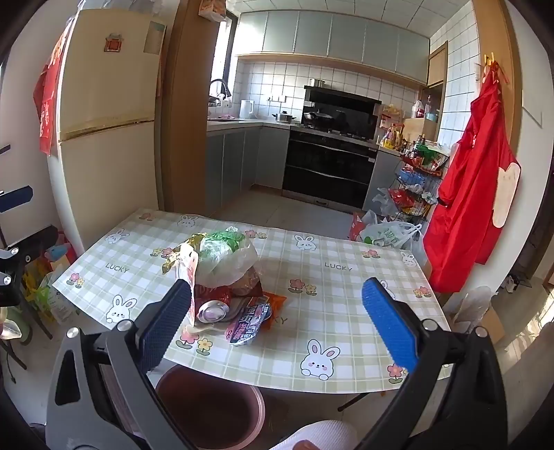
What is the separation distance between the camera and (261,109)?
8.355ft

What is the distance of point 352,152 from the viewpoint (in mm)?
1955

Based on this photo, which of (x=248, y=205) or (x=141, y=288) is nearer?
(x=141, y=288)

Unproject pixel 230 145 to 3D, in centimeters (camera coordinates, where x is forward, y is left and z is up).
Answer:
(161.7, 38.1, 61.7)

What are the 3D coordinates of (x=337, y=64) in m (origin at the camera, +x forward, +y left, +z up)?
(1.881, -0.680, 1.797)

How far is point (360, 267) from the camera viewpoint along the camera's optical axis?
26.27 inches

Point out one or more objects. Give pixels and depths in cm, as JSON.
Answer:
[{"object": "checked bunny-print desk", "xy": [345, 277], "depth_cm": 61.7}]

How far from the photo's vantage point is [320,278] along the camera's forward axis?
0.606m

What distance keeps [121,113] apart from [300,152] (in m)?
1.777

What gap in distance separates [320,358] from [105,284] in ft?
1.917

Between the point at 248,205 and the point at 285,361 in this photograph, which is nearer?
the point at 285,361

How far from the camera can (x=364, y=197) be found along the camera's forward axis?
212.3 centimetres

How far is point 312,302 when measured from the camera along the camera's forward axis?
51.9cm

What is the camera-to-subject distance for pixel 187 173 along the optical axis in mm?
1074

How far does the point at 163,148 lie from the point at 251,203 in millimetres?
1273

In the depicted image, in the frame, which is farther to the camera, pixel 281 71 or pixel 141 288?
pixel 281 71

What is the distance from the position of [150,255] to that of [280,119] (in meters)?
2.306

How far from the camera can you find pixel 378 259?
2.359ft
